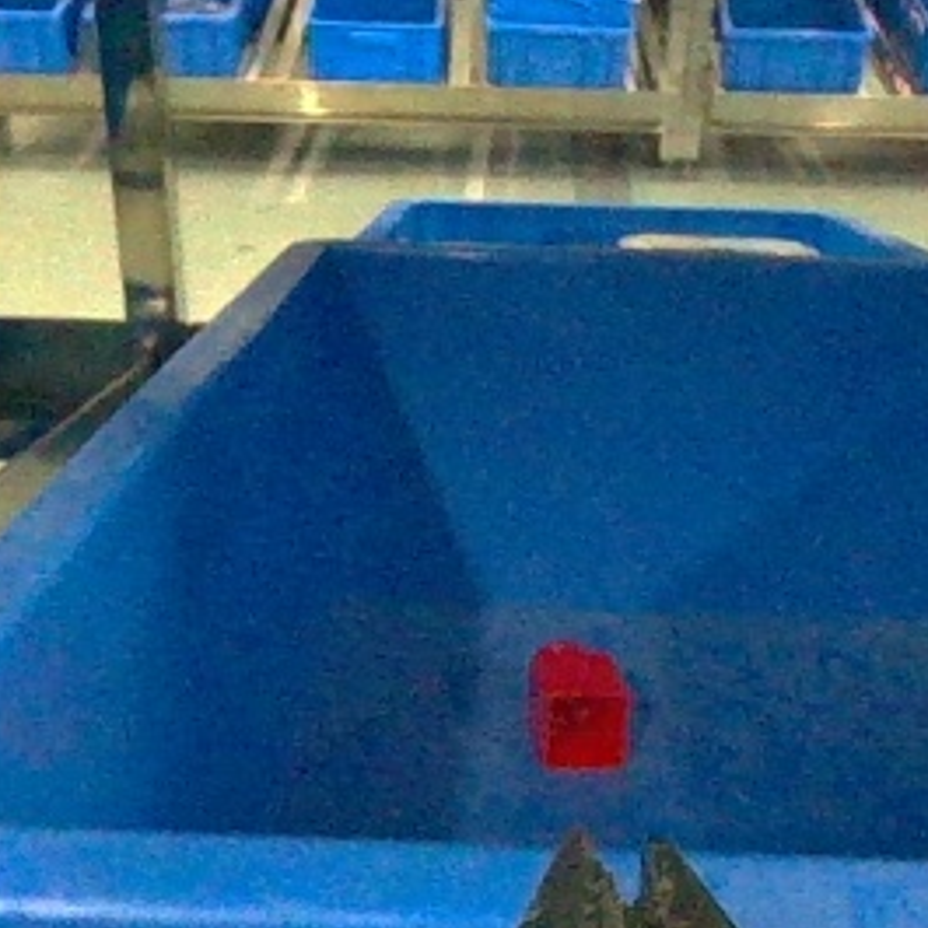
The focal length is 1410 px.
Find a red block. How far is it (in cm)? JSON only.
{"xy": [583, 705], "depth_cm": 53.2}
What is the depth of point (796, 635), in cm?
64.5
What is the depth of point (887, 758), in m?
0.552
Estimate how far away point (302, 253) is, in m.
0.601
